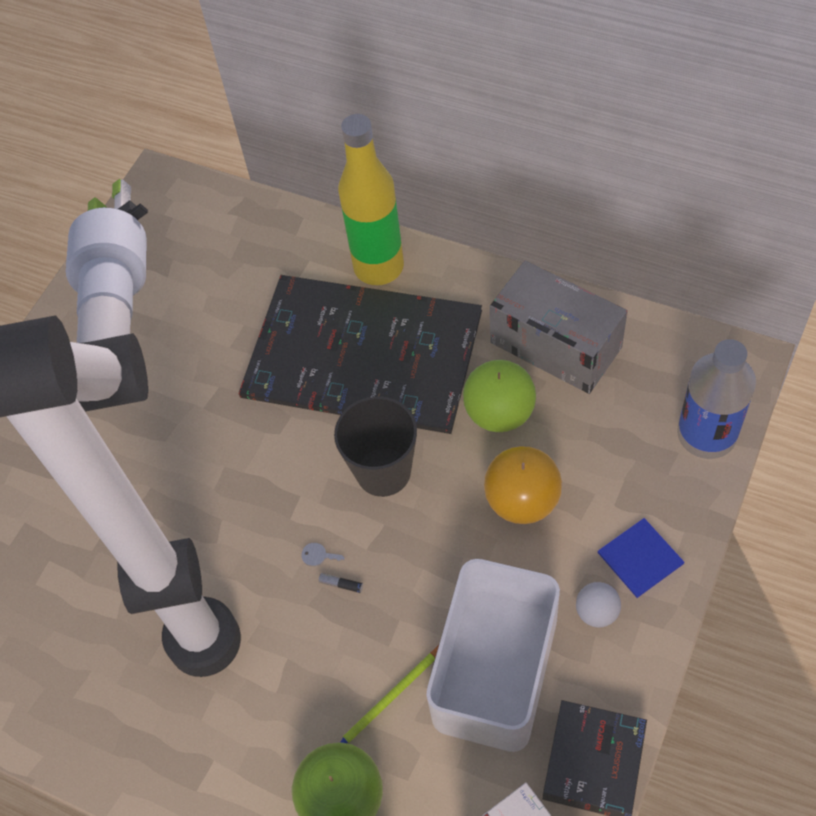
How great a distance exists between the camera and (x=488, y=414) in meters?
1.210

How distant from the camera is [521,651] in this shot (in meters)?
1.133

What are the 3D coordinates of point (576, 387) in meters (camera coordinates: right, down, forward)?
(0.182, -0.023, 1.277)

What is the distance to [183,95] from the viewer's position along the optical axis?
2.818 m

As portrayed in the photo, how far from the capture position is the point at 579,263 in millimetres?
1660

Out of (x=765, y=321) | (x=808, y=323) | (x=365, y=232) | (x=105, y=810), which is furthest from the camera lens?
(x=808, y=323)

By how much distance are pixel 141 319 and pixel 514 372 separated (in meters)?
0.451

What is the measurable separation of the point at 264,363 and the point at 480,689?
436 millimetres

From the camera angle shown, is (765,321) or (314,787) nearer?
(314,787)

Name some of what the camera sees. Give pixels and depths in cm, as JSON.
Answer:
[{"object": "box", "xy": [557, 326], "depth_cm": 123.3}, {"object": "bottle", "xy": [716, 401], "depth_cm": 113.0}]

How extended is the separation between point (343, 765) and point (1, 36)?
2.507m

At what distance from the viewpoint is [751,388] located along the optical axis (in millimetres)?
1134

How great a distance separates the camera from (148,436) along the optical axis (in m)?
1.289

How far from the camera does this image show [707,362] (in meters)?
1.131

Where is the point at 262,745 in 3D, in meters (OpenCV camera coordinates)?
(-0.137, 0.317, 1.110)

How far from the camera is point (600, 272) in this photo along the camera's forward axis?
165.9 cm

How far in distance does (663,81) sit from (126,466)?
72.9cm

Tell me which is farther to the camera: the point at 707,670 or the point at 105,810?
the point at 707,670
